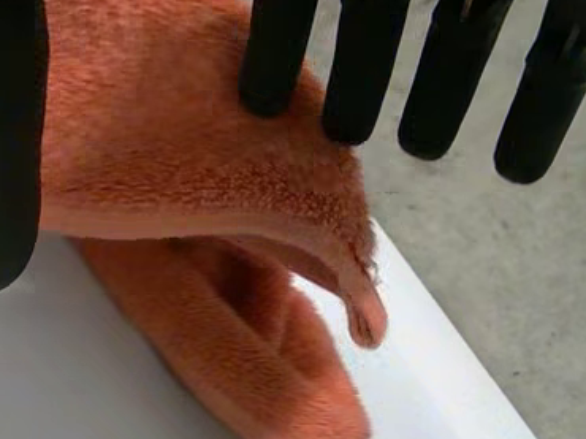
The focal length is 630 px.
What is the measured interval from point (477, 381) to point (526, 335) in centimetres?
6.8

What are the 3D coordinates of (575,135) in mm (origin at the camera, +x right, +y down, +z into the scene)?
(224, -66, 503)

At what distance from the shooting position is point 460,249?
542mm

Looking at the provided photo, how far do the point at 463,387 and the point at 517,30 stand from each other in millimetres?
290

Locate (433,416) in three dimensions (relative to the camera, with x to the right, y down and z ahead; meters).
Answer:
(0.084, 0.117, 0.366)

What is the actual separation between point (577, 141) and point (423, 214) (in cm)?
13.5

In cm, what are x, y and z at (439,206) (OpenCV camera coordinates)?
(12.8, -1.0, 55.0)

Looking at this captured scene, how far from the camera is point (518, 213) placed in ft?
1.71

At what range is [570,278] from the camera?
1.659 ft

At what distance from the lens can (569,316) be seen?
507 mm

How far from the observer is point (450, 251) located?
54.6 cm

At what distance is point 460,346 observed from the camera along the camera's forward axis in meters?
0.52

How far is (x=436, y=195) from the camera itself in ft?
1.80

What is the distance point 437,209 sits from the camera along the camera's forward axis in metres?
0.55

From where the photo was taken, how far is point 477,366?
1.691 feet
